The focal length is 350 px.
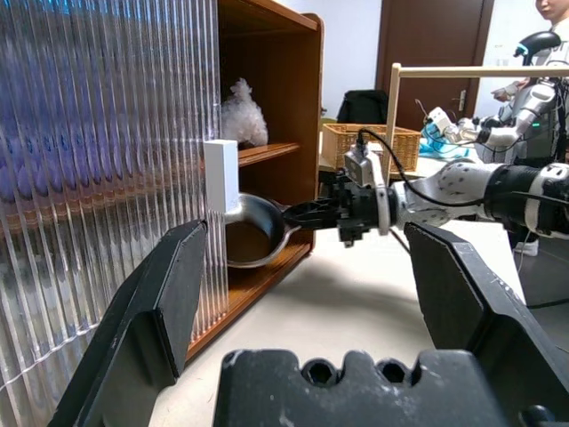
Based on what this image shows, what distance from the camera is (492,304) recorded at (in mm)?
68

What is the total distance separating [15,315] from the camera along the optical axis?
172mm

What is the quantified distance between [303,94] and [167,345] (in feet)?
1.46

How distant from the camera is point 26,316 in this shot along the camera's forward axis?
6.93 inches

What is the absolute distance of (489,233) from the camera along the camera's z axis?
0.62m

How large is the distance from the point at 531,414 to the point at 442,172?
14.51 inches

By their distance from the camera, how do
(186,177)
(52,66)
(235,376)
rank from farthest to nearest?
(186,177) → (52,66) → (235,376)

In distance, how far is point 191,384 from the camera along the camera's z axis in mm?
291

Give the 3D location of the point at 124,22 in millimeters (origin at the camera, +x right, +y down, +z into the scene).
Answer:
(-91, -108, 195)

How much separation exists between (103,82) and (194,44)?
3.26 inches

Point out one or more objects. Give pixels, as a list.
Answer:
- wicker basket (369, 143)

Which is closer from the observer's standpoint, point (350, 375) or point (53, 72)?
point (350, 375)

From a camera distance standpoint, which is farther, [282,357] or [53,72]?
[53,72]

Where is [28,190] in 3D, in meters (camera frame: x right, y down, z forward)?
(-0.124, -0.011, 0.166)

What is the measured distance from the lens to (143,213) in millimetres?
234

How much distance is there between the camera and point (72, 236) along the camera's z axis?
0.19 m

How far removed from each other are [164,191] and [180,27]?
0.11 meters

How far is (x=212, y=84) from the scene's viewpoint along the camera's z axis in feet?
0.90
